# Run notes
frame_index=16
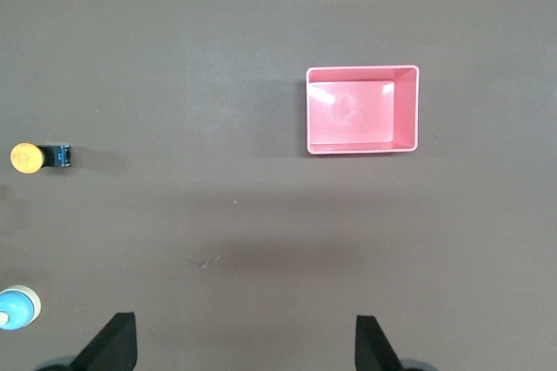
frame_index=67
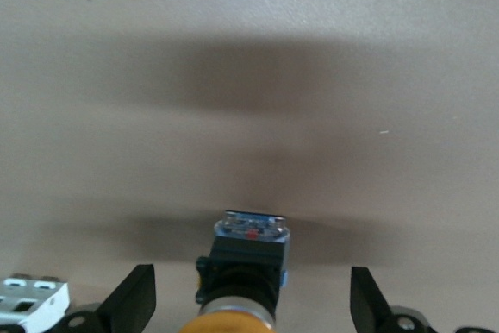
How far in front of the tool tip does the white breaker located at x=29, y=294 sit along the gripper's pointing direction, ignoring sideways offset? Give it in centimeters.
1.6
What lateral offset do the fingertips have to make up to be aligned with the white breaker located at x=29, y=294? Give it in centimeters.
left by 12.5
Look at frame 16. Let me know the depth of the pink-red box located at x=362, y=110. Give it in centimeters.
54.7
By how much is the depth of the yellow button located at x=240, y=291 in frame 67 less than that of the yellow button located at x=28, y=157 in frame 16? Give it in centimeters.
34.7
